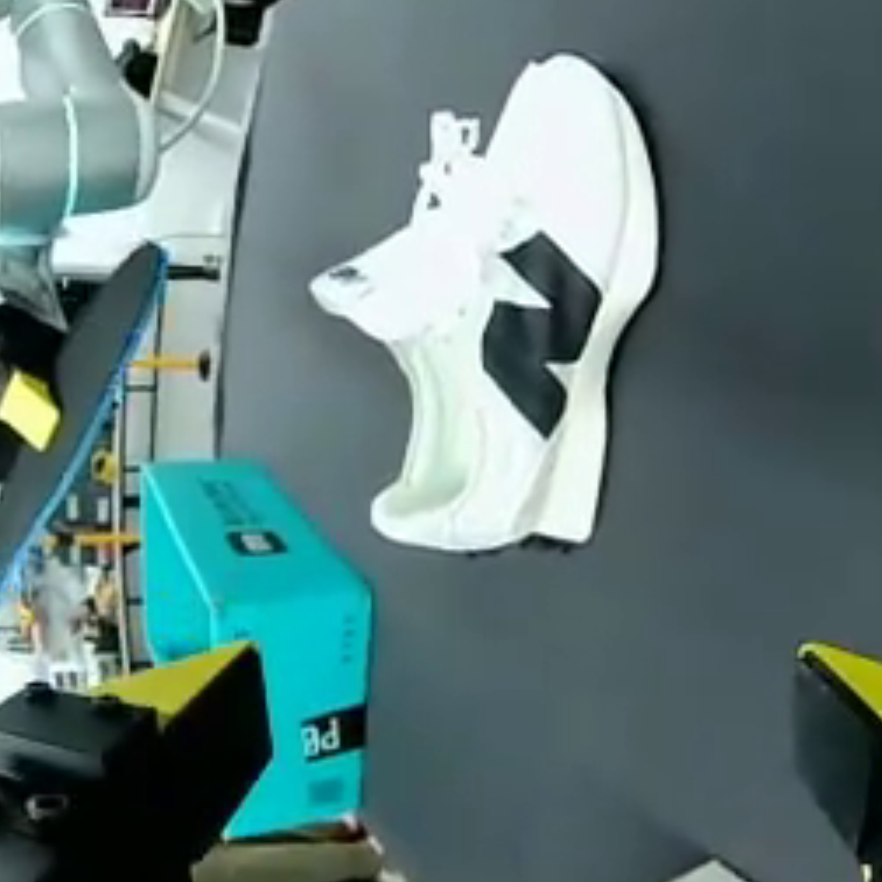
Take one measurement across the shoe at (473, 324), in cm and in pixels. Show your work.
Physical span ≈ 27.7 cm
Edges: (419, 544), (537, 65)
Span in pixels = √((537 − 419)² + (544 − 65)²) = 493 px
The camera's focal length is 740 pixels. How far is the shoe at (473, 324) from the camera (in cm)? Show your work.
Distance = focal length × physical span ÷ span in pixels = 740 × 27.7 ÷ 493 = 41.6 cm
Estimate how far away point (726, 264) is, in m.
0.36
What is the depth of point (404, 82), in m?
0.65
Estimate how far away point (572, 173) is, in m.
0.38
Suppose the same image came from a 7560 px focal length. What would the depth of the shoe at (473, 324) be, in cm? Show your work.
Distance = focal length × physical span ÷ span in pixels = 7560 × 27.7 ÷ 493 = 424.8 cm
